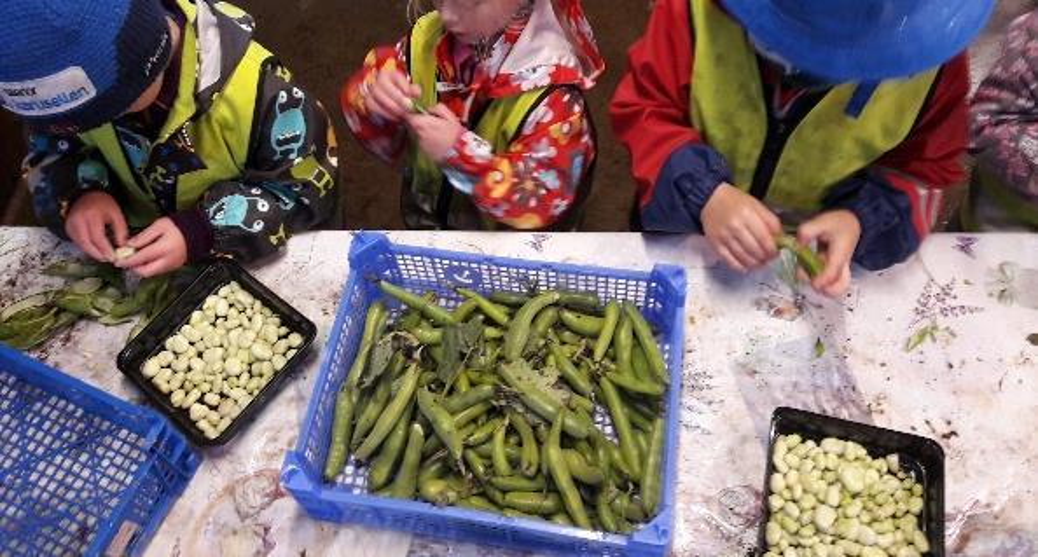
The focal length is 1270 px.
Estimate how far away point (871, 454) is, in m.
0.971
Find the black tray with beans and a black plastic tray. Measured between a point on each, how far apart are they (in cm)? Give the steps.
Black tray with beans: pixel (217, 353), depth: about 103.8 cm
Black plastic tray: pixel (182, 315), depth: about 105.9 cm
Gap across the image: about 4.6 cm
Depth gap = 105.9 - 103.8 = 2.1 cm
Total distance = sqrt(gap across the image^2 + depth gap^2) = sqrt(4.6^2 + 2.1^2) = 5.1 cm
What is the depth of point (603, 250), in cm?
109.2
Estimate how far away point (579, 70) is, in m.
1.092
